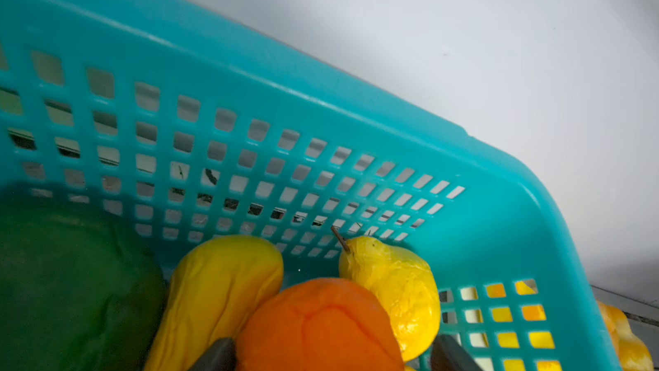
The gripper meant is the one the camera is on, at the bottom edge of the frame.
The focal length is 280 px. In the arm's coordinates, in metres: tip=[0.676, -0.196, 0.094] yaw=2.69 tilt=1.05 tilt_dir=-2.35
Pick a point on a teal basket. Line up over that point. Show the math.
Teal basket: at (105, 96)
Spot straight below the gripper: (325, 355)
Gap right in the image: about -0.080 m
Gap up in the image: about 0.064 m
Image right, in the arm's axes = (cos(yaw), sin(yaw)) = (cos(2.69), sin(2.69)) = (-0.900, 0.436)
Image up, in the arm's axes = (-sin(yaw), cos(yaw)) = (-0.436, -0.900)
Move = gap right * image right + gap up * image up = -0.080 * (-0.900, 0.436) + 0.064 * (-0.436, -0.900) = (0.044, -0.092) m
New position = tip + move = (0.676, -0.196) + (0.044, -0.092) = (0.720, -0.288) m
Length of the move = sqrt(0.044^2 + (-0.092)^2) = 0.102 m
Already lined up (within 0.02 m)? 0.102 >= 0.02, so no
